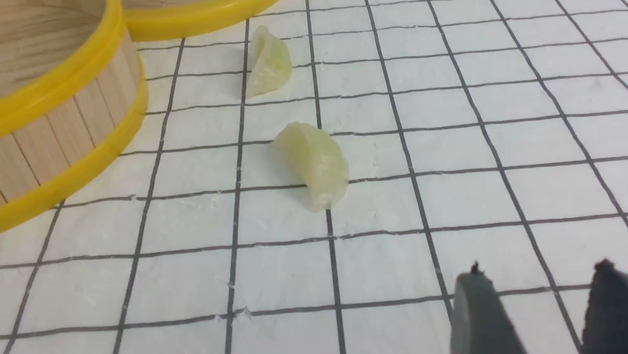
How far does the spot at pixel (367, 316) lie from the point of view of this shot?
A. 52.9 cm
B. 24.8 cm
B.
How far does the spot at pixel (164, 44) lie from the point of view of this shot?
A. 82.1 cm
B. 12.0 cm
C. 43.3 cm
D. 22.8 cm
C.
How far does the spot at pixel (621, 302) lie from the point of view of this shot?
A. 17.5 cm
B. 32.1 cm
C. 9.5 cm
C.
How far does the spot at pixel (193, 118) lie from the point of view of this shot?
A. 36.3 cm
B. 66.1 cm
A.
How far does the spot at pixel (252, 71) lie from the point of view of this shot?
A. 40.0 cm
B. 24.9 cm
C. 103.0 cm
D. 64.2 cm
A.
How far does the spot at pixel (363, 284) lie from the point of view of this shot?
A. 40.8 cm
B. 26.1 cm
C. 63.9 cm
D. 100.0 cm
B.
